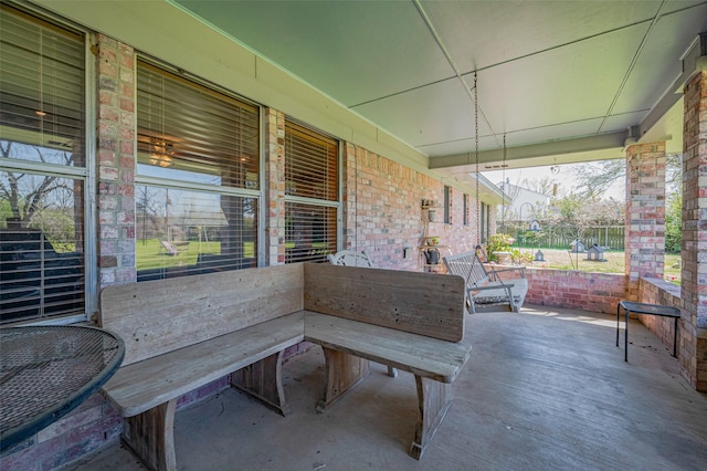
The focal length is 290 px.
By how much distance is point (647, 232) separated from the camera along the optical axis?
4191mm

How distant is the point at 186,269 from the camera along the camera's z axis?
228 cm

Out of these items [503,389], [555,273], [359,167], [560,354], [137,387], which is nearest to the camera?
[137,387]

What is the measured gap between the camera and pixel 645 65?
254 cm

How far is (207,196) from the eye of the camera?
2.41 m

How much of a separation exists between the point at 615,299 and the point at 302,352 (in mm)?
4825

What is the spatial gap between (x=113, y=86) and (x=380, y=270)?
2.17 metres

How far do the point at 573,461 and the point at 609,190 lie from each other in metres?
13.9

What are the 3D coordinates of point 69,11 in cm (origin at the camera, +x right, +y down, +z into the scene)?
(-159, -125, 164)

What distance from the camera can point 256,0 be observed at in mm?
1848

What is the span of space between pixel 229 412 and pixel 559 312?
490 centimetres

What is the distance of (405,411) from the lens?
2.16 m

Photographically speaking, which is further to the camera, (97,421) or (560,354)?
(560,354)

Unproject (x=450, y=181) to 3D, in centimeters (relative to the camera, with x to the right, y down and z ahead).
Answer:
(243, -135, 738)

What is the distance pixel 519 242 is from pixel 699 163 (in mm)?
6772

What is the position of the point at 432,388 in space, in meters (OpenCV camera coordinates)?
(0.51, 0.99, 1.90)

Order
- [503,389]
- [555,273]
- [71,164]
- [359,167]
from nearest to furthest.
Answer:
[71,164] → [503,389] → [359,167] → [555,273]

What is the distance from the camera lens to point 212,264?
2.45 meters

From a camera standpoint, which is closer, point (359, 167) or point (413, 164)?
point (359, 167)

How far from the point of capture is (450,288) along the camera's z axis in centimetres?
204

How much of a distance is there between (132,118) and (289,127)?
1.51 m

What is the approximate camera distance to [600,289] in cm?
464

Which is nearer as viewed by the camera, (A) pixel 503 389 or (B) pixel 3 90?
(B) pixel 3 90
